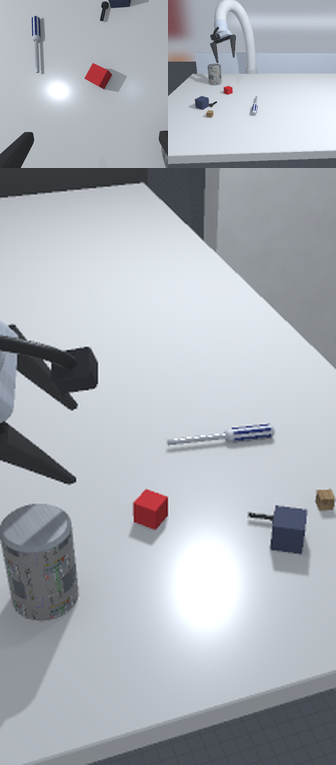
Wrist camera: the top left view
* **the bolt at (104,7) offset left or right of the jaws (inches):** right 0.8
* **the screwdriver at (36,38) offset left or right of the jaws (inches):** left 5.5
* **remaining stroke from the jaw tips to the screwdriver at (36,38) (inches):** 10.6
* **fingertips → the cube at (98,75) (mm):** 146
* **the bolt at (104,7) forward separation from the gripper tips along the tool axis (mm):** 237
